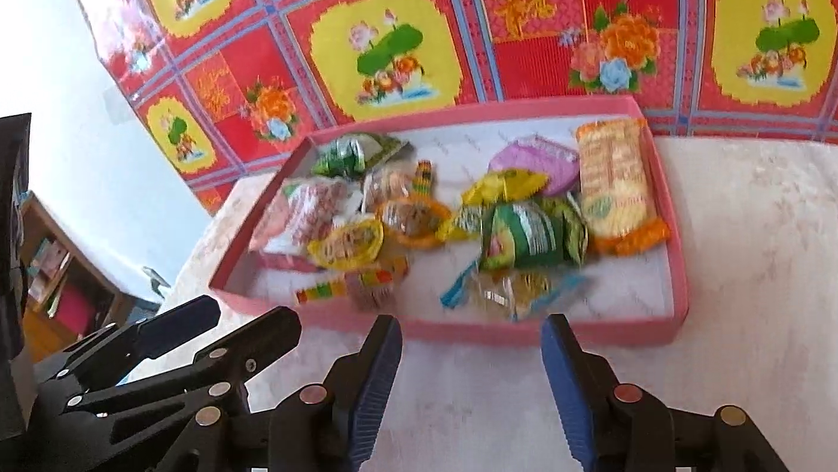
Question: Drag the shallow pink box near (633, 300) horizontally toward the nearest side edge of the frame. Which of its sides is at the front, left or right?
Answer: right

Question: Poking the shallow pink box near (633, 300) so it moves away from the image's vertical centre line: right or left side?
Answer: left

Question: To shift a zoomed-in viewing window from the green packet near (351, 154) over to the pink packet near (537, 154), would the window move left or right?
Answer: right

Question: When shrinking the frame from the left edge only, which survives the crop longest, the pink packet near (537, 154) or the green packet near (351, 154)?
Answer: the pink packet

